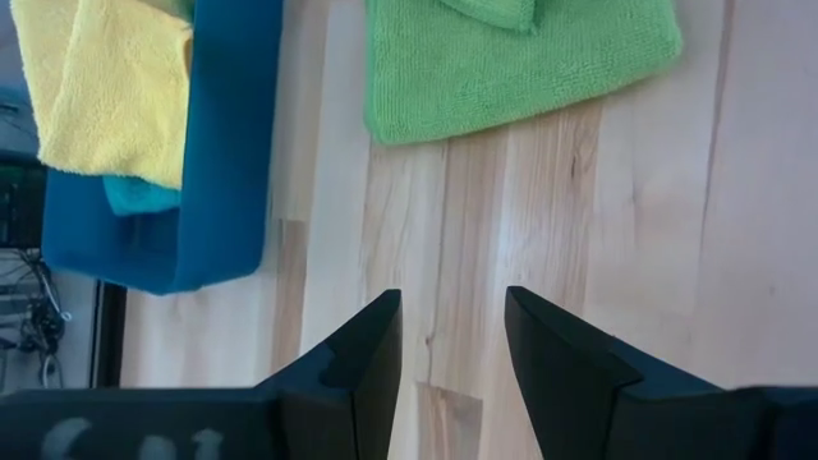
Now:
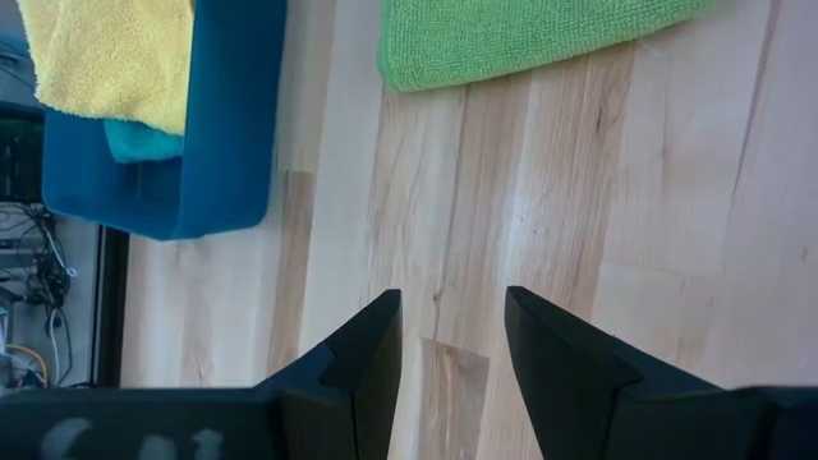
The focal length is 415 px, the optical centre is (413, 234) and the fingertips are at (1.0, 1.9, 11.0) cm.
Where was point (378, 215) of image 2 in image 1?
[370, 260]
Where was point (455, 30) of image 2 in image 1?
[436, 90]
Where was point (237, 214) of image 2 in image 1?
[233, 263]
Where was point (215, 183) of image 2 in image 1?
[211, 235]
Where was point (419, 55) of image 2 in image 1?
[403, 114]
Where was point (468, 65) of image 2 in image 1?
[449, 122]
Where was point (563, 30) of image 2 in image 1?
[534, 90]
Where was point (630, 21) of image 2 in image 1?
[594, 82]
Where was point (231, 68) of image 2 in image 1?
[226, 126]
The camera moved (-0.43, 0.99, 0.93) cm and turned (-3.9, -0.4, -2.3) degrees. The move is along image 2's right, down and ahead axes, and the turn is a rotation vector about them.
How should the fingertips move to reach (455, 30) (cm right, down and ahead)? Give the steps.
Same point in image 1: (436, 90)
Lens distortion: small
Without the rotation = (436, 90) rotated by (3.9, 0.4, 2.3) degrees = (446, 59)
Shift in y = 59 - 30 = 29 px
Pixels from centre = 59 - 234 = -175 px
Depth = (focal length * move down - pixels from centre * move ahead) / shift = (415 * 0.99 - (-175) * 0.93) / 29 = (410.85 - (-162.75)) / 29 = 573.6 / 29 = 19.8 cm
Right of the camera = (x - centre x) * depth / focal length = (455 - 413) * 19.8 / 415 = 2.0 cm
Down from the camera = (y - centre y) * depth / focal length = (30 - 234) * 19.8 / 415 = -9.7 cm
Offset = (right, down, depth) - fingertips = (2.0, -9.7, 19.8) - (1.0, 1.9, 11.0) = (1.0, -11.6, 8.8) cm
If I closed now, would that point be between the fingertips? no
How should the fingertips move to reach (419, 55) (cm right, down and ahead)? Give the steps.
Same point in image 1: (403, 114)
Lens distortion: small
Without the rotation = (403, 114) rotated by (3.9, 0.4, 2.3) degrees = (411, 82)
Shift in y = 82 - 55 = 27 px
Pixels from centre = 82 - 234 = -152 px
Depth = (focal length * move down - pixels from centre * move ahead) / shift = (415 * 0.99 - (-152) * 0.93) / 27 = (410.85 - (-141.36)) / 27 = 552.21 / 27 = 20.5 cm
Right of the camera = (x - centre x) * depth / focal length = (419 - 413) * 20.5 / 415 = 0.3 cm
Down from the camera = (y - centre y) * depth / focal length = (55 - 234) * 20.5 / 415 = -8.8 cm
Offset = (right, down, depth) - fingertips = (0.3, -8.8, 20.5) - (1.0, 1.9, 11.0) = (-0.7, -10.7, 9.5) cm
If I closed now, would that point be between the fingertips? no
